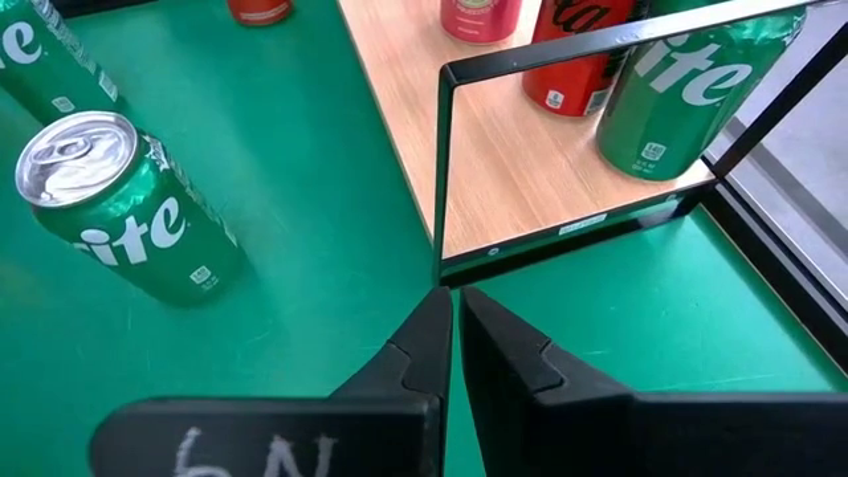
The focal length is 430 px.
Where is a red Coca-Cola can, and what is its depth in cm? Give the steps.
Location: (478, 20)
Endpoints: (441, 21), (517, 21)
Size in pixels = 517 − 441 = 76 px
Physical size ≈ 6.0 cm
Distance = focal length × physical size ÷ size in pixels = 430 × 6.0 ÷ 76 = 33.9 cm
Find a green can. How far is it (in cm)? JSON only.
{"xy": [107, 190], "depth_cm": 19.1}
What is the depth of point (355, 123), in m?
0.370
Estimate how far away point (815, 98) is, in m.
1.541
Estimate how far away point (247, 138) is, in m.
0.364
